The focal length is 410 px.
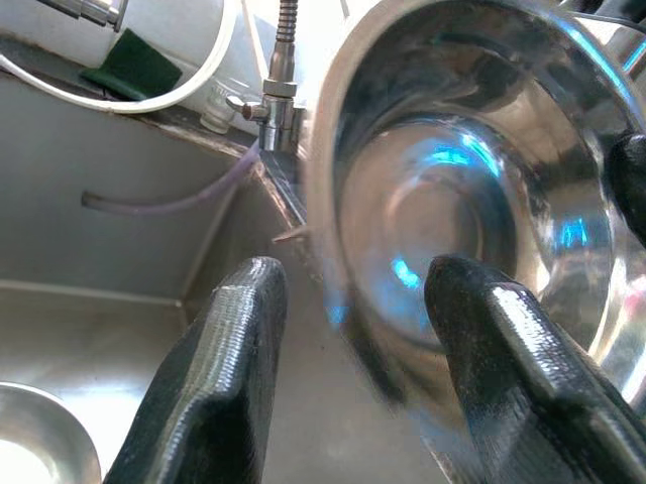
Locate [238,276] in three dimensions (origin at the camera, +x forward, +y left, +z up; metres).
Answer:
(0.084, 0.018, -0.008)

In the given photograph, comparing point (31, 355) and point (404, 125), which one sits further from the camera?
point (31, 355)

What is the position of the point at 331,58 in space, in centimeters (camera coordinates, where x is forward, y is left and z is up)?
(9.1, -0.1, 4.1)

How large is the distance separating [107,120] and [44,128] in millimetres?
51

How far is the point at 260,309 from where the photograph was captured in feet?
0.23

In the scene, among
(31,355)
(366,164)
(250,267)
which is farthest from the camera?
(31,355)

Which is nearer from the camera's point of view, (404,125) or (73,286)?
(404,125)

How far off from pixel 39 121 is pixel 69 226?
0.11m

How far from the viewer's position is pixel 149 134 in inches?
15.57

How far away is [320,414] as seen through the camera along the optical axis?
27.6cm

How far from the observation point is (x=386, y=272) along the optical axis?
13.2 cm

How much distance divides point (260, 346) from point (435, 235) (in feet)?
0.33

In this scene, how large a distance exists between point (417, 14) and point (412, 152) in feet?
0.16

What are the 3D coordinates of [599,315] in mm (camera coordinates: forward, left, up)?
(147, -101, -28)

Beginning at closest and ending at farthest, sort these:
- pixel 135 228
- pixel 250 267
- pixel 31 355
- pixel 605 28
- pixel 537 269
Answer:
pixel 250 267 < pixel 537 269 < pixel 605 28 < pixel 31 355 < pixel 135 228

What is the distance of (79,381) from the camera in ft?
1.21

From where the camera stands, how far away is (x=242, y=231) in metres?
0.43

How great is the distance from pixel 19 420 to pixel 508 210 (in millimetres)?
371

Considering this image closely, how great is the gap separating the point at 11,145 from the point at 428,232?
386 millimetres

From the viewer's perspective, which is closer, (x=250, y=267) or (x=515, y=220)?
(x=250, y=267)

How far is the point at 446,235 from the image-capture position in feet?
0.50

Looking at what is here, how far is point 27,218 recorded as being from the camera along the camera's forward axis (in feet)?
1.28

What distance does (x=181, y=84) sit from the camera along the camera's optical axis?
41.9 cm
